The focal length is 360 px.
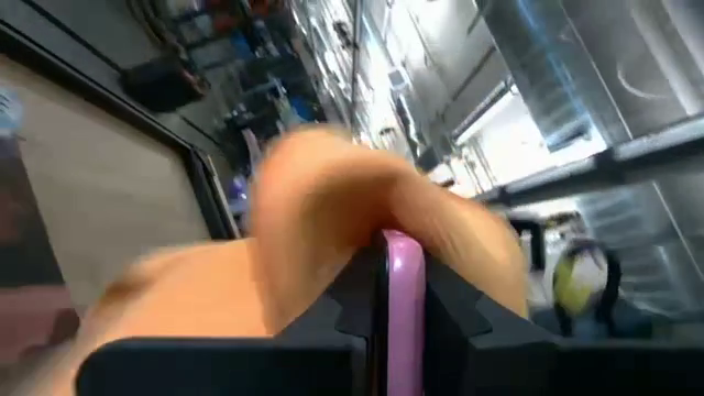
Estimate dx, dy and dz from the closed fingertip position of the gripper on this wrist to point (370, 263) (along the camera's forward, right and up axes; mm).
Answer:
(-18, -6, 3)

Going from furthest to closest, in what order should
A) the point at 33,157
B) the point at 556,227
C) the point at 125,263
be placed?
the point at 556,227
the point at 125,263
the point at 33,157

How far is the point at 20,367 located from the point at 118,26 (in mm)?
3187

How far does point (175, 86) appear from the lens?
2.561 m

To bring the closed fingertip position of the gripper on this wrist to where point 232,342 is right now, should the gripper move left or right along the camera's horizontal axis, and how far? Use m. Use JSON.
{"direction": "left", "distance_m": 0.022}

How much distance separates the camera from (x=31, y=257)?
245 millimetres

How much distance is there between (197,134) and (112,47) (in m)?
1.046

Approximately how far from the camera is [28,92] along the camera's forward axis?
323 millimetres

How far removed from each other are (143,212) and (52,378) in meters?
0.239

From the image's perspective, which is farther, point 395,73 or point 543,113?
point 395,73

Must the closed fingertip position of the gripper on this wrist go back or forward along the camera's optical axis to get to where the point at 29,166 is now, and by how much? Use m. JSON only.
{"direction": "forward", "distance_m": 0.178}

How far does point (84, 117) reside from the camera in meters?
0.394

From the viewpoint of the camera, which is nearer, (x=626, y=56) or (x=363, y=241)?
(x=363, y=241)

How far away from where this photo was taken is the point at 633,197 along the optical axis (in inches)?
88.53

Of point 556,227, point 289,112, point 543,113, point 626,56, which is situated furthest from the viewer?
point 289,112

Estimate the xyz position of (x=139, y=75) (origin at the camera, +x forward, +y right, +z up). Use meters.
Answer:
(2.393, -1.459, 0.850)

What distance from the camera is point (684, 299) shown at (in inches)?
81.54

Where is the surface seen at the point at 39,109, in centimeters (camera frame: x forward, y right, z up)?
(32.7, -29.3, 8.5)

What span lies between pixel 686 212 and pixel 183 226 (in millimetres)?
2620

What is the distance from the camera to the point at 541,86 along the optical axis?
262.5cm

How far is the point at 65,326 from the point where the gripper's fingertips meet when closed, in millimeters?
265

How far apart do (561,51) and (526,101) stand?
0.440 meters

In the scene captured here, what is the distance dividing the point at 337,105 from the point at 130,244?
4710mm

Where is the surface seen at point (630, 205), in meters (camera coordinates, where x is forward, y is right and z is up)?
(2.270, 1.781, -0.029)

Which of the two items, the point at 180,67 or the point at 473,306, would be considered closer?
the point at 473,306

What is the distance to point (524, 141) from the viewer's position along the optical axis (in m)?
3.263

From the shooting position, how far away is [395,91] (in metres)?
4.935
